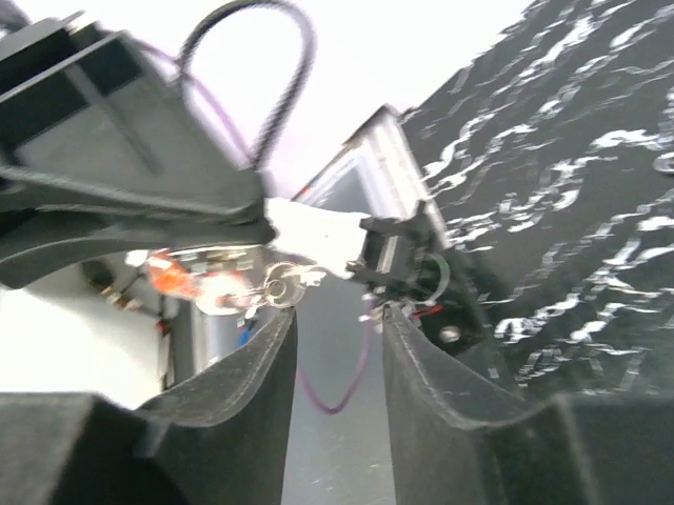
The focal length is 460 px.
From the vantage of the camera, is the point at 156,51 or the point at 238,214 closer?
the point at 238,214

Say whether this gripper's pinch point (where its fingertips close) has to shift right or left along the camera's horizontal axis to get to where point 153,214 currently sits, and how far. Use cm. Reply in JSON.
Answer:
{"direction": "left", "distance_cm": 6.2}

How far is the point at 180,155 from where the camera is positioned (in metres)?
0.154

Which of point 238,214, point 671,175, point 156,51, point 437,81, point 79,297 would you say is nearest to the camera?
point 238,214

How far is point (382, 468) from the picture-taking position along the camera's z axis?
545mm

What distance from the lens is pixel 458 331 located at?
529 mm

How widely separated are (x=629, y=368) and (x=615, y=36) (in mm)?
366

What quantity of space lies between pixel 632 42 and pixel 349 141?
1.403 ft

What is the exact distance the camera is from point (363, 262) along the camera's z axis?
1.539 feet

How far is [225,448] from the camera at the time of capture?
0.211 ft

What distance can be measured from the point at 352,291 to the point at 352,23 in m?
0.373

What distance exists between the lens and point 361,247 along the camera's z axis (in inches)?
18.50

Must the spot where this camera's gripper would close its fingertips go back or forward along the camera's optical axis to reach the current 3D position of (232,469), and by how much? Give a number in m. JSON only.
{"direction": "back", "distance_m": 0.081}

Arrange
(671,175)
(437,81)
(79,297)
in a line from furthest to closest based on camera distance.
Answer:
(79,297) → (437,81) → (671,175)

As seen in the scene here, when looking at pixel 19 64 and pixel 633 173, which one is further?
pixel 633 173

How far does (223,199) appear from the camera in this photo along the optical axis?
5.75 inches

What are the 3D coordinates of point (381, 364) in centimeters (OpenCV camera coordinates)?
(5.9, 14.6, 59.4)

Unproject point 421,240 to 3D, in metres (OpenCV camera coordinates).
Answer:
(0.089, -0.013, 0.481)

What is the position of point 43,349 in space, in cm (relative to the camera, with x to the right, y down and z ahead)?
(-134.0, 44.6, 208.8)

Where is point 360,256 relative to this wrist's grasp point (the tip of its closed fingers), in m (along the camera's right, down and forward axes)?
(0.024, -0.017, 0.320)

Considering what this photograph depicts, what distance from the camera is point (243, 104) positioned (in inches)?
26.95

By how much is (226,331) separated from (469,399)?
84.2 centimetres

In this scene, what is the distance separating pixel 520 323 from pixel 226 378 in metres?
0.453

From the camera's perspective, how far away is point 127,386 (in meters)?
2.302

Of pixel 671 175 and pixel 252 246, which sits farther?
pixel 671 175

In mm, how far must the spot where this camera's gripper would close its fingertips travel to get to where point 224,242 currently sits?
45

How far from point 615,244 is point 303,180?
0.533 meters
